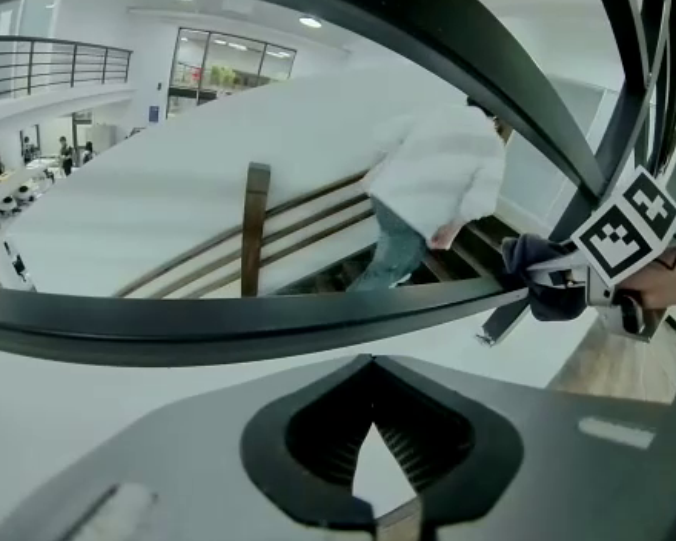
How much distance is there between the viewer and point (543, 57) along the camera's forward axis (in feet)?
5.630

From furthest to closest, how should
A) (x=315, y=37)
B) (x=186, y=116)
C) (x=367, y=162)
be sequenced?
(x=315, y=37)
(x=367, y=162)
(x=186, y=116)

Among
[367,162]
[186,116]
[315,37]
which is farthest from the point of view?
[315,37]

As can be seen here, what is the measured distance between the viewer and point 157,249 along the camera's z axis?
149.0 centimetres

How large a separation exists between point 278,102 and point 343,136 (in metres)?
0.463

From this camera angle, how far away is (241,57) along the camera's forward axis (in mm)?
4777

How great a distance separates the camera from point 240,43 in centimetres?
449.5

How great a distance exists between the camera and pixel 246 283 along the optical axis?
180.4 centimetres

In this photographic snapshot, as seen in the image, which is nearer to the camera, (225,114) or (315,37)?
(225,114)

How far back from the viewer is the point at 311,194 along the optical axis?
1.560 metres

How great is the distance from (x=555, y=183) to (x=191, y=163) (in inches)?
168.90

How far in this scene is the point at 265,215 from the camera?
1475 millimetres

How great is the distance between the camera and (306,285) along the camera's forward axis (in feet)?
6.375

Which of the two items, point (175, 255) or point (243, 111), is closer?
point (243, 111)

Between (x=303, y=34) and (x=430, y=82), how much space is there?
600.6 cm

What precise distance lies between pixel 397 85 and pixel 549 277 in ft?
5.290

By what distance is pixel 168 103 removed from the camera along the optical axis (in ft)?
16.271

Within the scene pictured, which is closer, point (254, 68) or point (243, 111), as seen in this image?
point (243, 111)

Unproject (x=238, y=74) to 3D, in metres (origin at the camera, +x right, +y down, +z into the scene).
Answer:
(-3.008, -5.427, 5.078)

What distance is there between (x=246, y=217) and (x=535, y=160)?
4.084 metres

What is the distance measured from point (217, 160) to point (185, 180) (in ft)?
0.807

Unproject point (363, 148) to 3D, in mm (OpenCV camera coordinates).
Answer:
(163, -846, 1464)

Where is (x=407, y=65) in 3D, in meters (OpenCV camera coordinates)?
(0.436, -1.370, 1.155)
